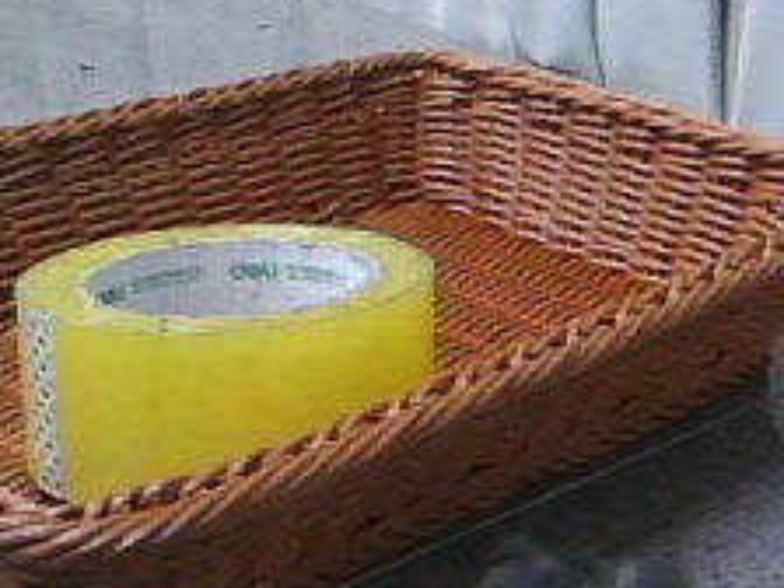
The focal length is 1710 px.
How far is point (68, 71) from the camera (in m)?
0.863
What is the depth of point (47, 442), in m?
0.437
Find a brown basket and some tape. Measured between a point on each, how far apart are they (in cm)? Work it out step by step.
Brown basket: at (624, 246), depth: about 63.5 cm
Tape: at (190, 344), depth: about 41.5 cm
Gap in the image plane: about 11.4 cm
Depth gap = 63.5 - 41.5 = 22.0 cm
Total distance = sqrt(gap in the image plane^2 + depth gap^2) = sqrt(11.4^2 + 22.0^2) = 24.8 cm
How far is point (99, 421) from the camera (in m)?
0.424
